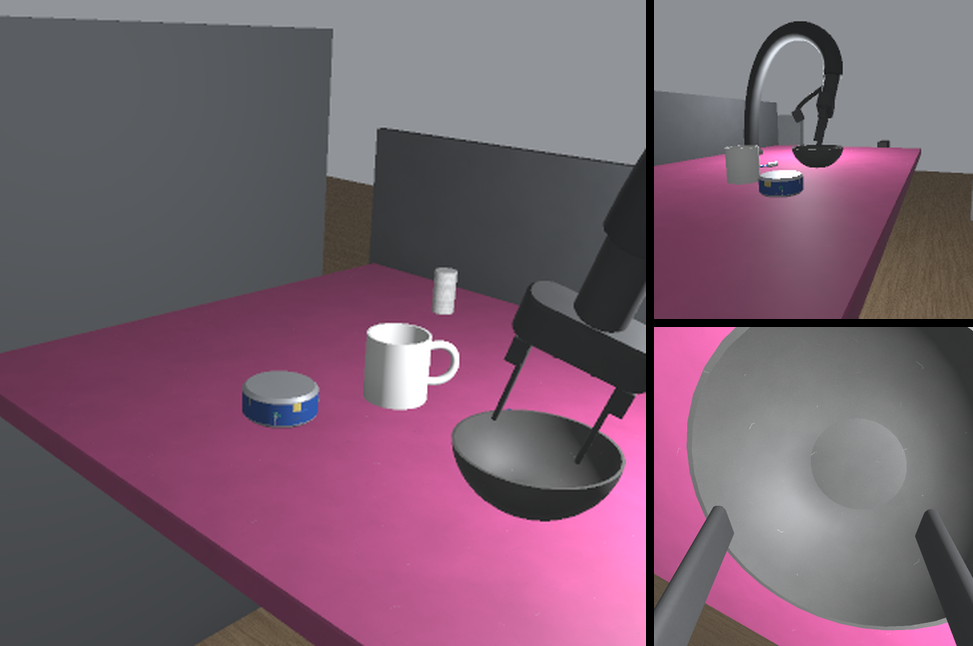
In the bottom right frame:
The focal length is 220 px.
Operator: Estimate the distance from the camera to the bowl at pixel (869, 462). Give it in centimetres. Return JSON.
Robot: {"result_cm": 13.9}
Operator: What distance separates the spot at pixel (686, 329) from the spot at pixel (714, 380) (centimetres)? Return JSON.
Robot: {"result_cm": 8.7}
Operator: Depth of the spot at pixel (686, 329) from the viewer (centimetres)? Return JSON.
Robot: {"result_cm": 14.9}
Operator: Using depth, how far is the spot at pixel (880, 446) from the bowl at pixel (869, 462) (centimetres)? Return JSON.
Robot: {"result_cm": 1.2}
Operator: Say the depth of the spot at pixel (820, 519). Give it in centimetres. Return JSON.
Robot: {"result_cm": 16.4}
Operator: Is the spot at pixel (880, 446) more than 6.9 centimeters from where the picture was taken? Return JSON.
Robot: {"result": true}
